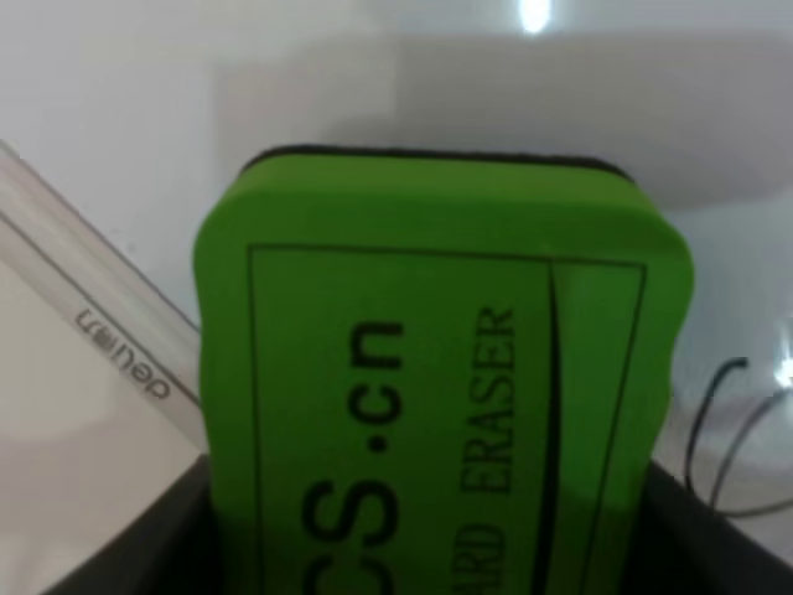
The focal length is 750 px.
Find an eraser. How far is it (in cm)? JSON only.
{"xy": [435, 396], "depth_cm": 8.7}
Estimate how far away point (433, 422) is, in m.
0.088
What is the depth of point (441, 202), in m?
0.080
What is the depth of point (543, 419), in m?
0.088
